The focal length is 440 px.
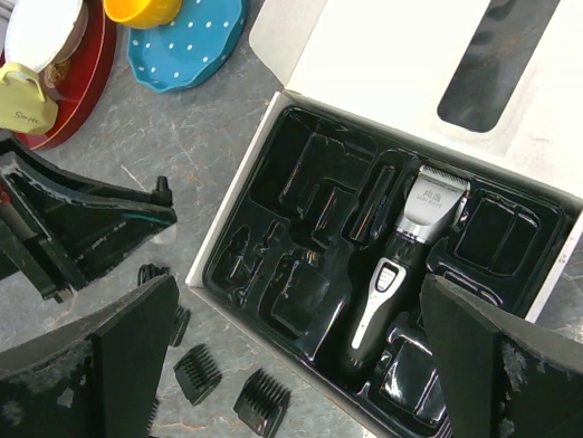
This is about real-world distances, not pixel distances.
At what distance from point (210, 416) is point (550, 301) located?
1.120ft

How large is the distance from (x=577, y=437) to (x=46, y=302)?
0.702m

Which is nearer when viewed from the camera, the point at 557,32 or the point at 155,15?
the point at 557,32

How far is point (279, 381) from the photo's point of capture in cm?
41.9

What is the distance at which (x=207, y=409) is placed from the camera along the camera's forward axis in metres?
0.458

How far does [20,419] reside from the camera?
0.069m

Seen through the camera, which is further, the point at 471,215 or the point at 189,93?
the point at 189,93

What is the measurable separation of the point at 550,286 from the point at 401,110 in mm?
165

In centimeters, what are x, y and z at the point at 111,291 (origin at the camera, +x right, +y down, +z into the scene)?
(-23.3, 9.3, 56.8)

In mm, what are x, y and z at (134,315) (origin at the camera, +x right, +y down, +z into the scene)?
(-41, 25, 114)

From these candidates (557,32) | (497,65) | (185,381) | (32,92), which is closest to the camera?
(557,32)

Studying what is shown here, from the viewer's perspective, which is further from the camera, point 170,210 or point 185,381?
point 185,381

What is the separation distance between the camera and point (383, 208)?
0.347 metres

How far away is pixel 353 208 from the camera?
35.7cm

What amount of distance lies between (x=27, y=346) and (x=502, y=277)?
0.293 m

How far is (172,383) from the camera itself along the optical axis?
488mm

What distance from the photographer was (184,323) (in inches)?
19.28

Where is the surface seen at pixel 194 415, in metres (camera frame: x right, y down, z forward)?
(-0.103, 0.209, 0.465)

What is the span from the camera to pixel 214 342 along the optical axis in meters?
0.468

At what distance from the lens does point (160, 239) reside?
1.767ft

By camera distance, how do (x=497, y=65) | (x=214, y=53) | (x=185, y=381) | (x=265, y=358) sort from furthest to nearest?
(x=214, y=53) → (x=185, y=381) → (x=265, y=358) → (x=497, y=65)

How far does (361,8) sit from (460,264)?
23.1cm

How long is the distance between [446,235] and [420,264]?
0.096ft
